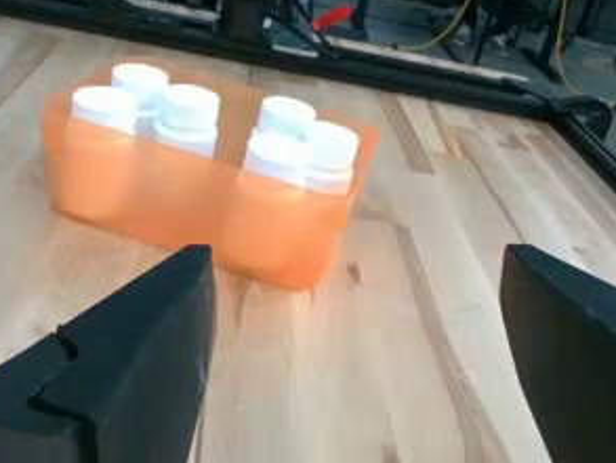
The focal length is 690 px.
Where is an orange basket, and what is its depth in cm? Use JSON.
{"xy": [175, 198], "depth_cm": 38.1}
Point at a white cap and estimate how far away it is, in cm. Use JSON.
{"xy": [99, 104], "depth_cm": 38.3}
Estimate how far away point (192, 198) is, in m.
0.378
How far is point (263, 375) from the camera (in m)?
0.324
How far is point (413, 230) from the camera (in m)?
0.483
